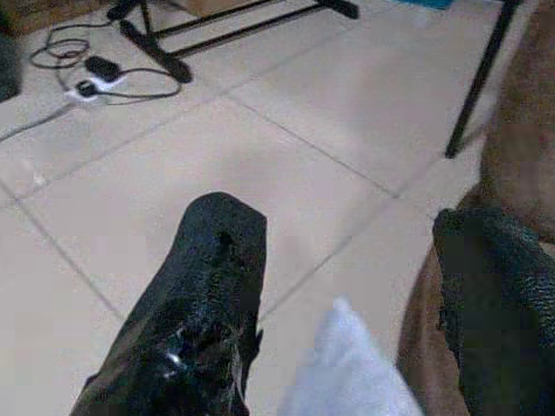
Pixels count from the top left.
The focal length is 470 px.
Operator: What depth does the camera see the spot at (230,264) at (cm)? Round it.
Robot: About 7 centimetres from the camera.
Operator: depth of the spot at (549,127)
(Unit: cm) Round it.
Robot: 35 centimetres.
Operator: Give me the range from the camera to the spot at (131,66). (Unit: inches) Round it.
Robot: 51 inches or so.
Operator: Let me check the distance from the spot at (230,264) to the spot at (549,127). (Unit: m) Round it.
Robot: That's roughly 0.36 metres.
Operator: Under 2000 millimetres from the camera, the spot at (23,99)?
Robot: yes
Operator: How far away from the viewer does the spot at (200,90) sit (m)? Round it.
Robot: Estimated at 1.21 metres.
